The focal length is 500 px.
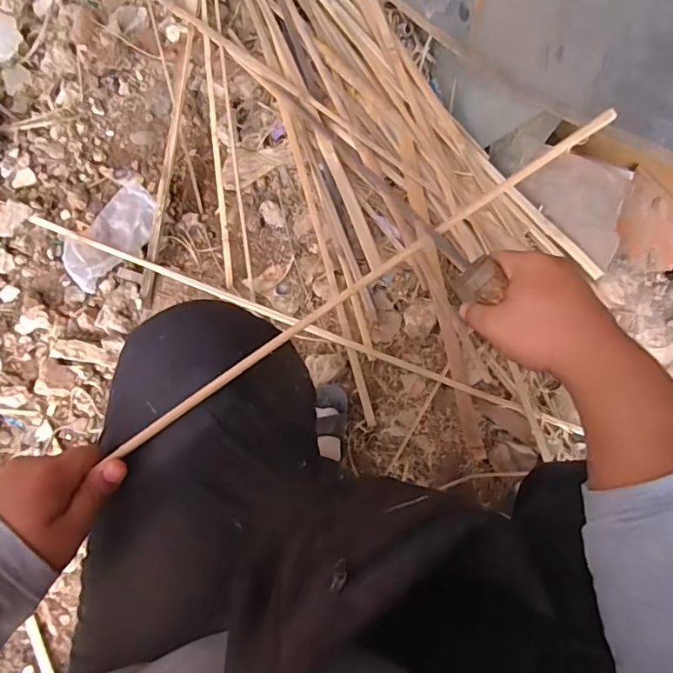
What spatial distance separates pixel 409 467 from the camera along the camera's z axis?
0.767 m

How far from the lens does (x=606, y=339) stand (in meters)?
0.329

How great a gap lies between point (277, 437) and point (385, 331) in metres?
0.433

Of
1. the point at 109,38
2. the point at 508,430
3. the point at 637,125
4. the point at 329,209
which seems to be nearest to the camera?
the point at 637,125

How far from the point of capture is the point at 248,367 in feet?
1.296

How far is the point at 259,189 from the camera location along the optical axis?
92.3cm

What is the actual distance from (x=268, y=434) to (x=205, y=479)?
0.061 metres

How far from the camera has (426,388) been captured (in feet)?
2.577

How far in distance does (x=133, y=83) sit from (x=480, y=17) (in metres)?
0.705

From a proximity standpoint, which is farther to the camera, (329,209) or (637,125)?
(329,209)

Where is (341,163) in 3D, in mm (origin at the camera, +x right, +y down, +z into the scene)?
(8, -303, 872)

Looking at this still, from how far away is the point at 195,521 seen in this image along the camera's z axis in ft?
1.260

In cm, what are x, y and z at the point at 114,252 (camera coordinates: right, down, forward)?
(-39.3, -14.8, 88.4)

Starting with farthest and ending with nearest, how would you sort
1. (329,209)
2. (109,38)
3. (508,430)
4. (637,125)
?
1. (109,38)
2. (329,209)
3. (508,430)
4. (637,125)

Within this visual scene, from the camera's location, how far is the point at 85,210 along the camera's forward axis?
94.1 cm

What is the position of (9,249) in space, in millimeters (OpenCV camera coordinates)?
(-597, -158, 912)

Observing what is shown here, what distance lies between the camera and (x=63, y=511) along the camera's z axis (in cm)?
34.7

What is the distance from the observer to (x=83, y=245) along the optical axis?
34.45 inches

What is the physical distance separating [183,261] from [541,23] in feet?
2.141

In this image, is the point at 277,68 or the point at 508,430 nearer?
the point at 508,430

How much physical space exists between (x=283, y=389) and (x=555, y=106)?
0.583 m

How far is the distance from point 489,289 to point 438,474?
447 millimetres

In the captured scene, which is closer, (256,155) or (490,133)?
(490,133)
